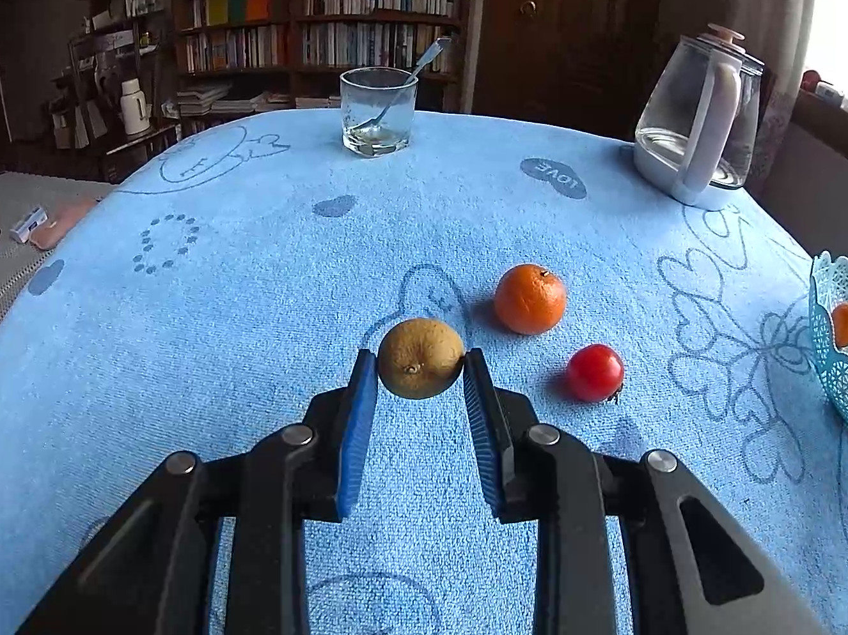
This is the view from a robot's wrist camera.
Please compare the orange at (x=528, y=295) and the brownish-yellow round fruit at (x=418, y=352) and say which is nearer to the camera.
The brownish-yellow round fruit
depth from camera for the small red tomato-like fruit at (x=596, y=367)
About 0.168 metres
In the real world, how wide is the brownish-yellow round fruit at (x=418, y=352)?
About 0.026 metres
